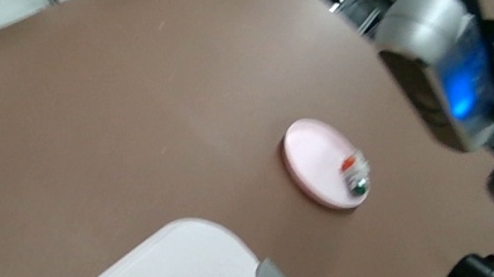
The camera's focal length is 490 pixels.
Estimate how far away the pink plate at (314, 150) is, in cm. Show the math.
Actual size ≈ 18.4 cm
Opposite edges: (288, 128), (362, 202)
Size in pixels = sqrt((362 - 288)^2 + (202 - 128)^2) = 105 px
Distance = focal length * actual size / size in pixels = 490 * 18.4 / 105 = 85.9 cm
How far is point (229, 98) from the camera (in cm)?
85.6
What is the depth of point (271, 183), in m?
0.787
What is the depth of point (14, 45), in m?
0.677
